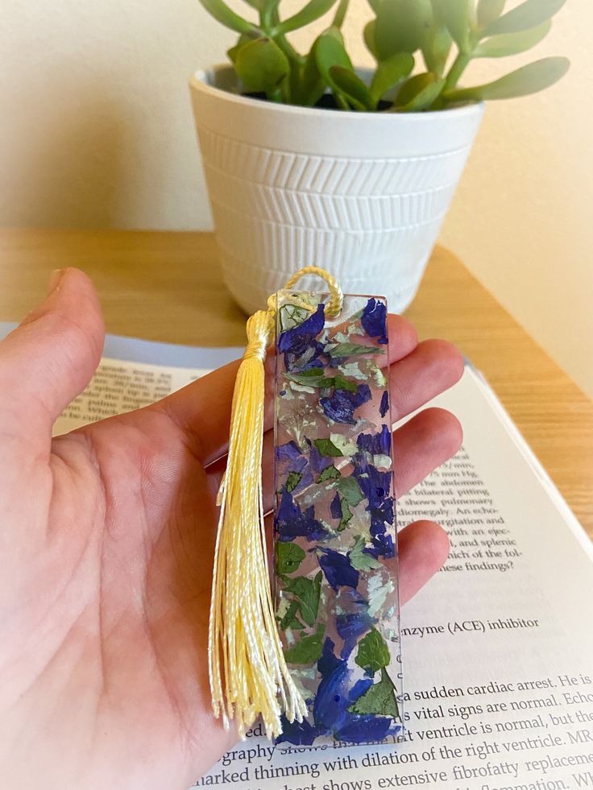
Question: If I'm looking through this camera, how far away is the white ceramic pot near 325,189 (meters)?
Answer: 0.370 meters

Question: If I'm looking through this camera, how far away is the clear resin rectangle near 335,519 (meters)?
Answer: 0.305 meters

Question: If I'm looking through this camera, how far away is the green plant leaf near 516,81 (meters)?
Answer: 0.368 meters

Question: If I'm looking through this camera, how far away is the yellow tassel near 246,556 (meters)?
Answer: 0.294 meters

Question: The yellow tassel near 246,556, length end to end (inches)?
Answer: 5.1 inches

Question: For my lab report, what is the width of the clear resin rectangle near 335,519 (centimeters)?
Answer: 3.7 centimeters

